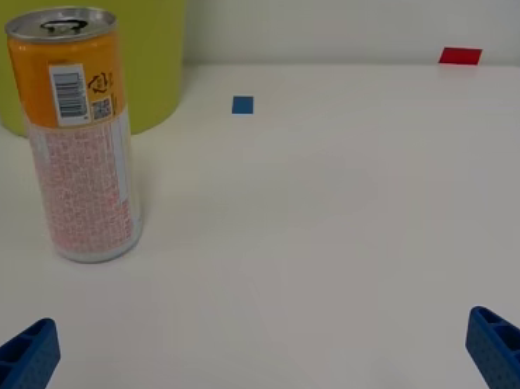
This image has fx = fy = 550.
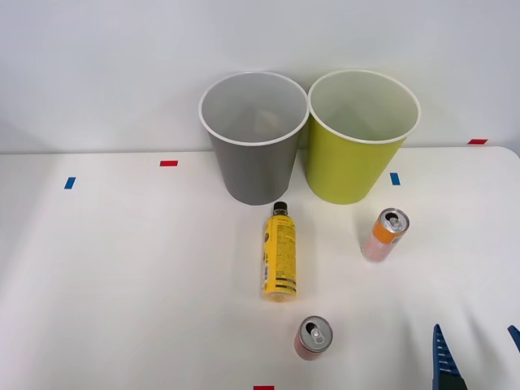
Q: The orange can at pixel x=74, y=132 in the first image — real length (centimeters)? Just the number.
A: 14
